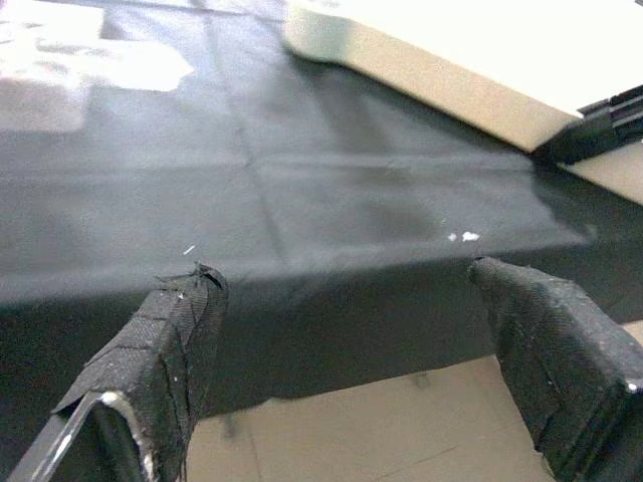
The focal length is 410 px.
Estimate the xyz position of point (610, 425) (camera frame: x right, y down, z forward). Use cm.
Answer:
(4.2, 2.7, 6.0)

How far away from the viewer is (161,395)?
6.7 cm

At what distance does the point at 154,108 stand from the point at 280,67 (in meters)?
0.118

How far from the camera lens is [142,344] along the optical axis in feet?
0.218

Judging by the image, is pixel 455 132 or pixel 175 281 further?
pixel 455 132

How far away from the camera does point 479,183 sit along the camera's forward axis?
0.273 metres

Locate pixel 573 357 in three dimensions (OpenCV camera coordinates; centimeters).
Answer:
(4.1, 1.9, 6.6)

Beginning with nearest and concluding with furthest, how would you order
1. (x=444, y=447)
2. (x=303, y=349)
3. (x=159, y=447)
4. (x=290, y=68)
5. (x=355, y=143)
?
(x=159, y=447)
(x=303, y=349)
(x=355, y=143)
(x=290, y=68)
(x=444, y=447)

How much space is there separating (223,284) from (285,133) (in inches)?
7.38

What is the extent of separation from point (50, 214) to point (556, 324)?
197 mm

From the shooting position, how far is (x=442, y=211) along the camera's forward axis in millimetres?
244

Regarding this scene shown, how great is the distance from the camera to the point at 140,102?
256mm

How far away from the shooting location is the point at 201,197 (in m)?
0.211

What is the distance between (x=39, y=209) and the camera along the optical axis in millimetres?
181

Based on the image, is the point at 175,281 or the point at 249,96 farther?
the point at 249,96

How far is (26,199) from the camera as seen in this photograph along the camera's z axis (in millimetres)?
184

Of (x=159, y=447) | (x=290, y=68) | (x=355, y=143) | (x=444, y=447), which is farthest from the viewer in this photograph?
(x=444, y=447)

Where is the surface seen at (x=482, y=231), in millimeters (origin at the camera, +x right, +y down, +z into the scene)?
(93, -6, 239)

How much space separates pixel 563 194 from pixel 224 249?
0.238m

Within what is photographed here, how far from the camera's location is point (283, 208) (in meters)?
0.220

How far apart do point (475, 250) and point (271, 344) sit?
121 mm

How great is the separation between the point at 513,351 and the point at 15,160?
23.1 centimetres

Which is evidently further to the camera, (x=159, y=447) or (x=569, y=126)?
(x=569, y=126)
